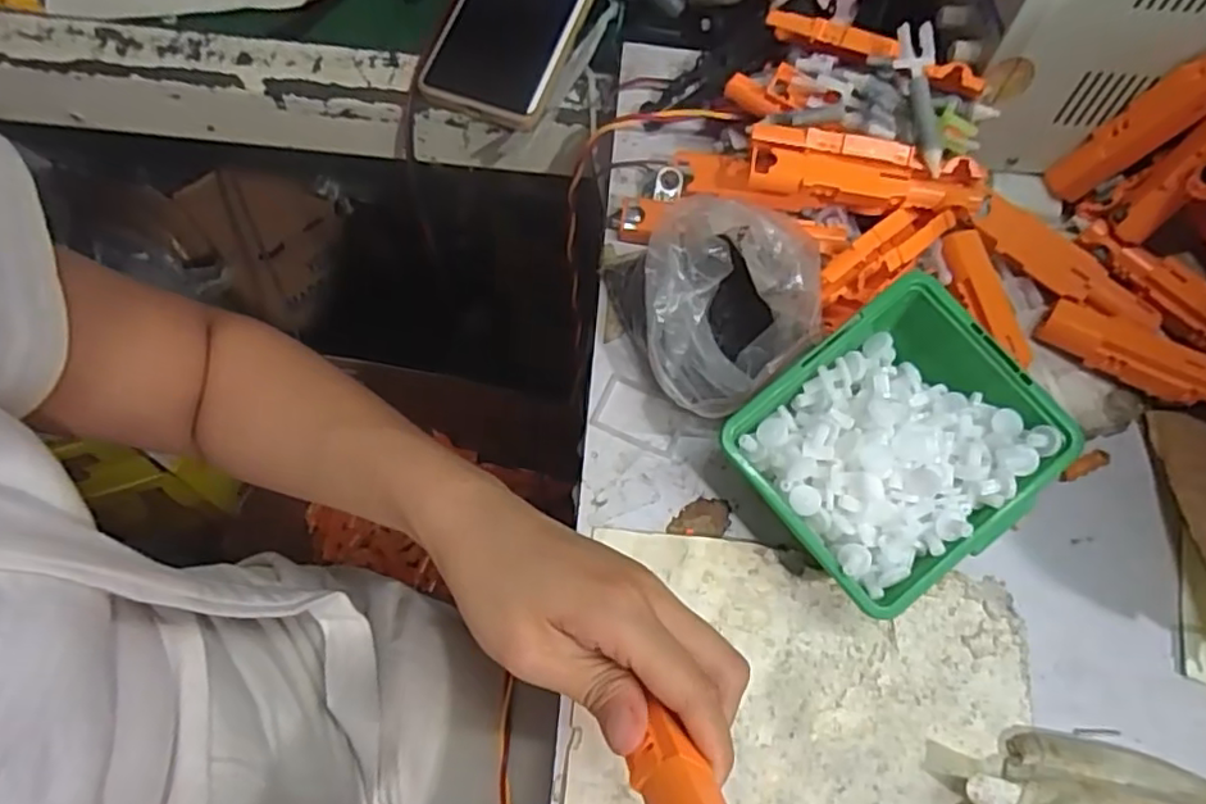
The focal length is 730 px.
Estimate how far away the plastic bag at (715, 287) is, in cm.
35.1
